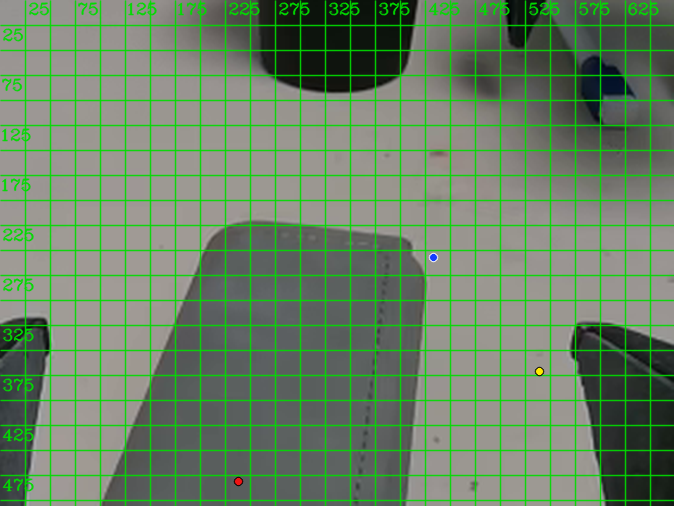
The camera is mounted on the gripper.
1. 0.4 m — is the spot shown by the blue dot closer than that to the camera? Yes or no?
yes
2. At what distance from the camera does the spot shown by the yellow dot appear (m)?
approx. 0.251 m
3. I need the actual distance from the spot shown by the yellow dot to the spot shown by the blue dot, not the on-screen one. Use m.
approx. 0.054 m
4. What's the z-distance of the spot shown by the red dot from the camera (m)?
approx. 0.184 m
